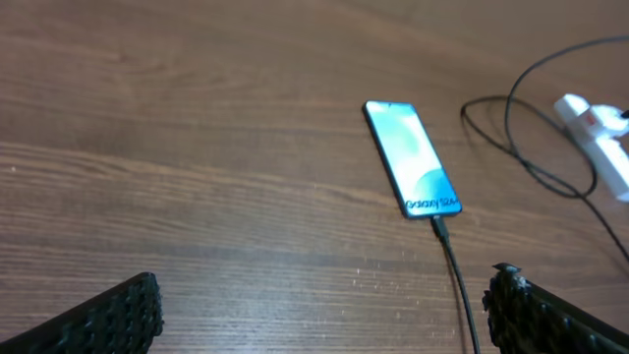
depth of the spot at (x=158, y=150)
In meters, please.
0.274 metres
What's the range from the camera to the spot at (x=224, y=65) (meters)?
0.357 metres
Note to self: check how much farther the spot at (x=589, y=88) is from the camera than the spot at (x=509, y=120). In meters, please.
0.195 metres
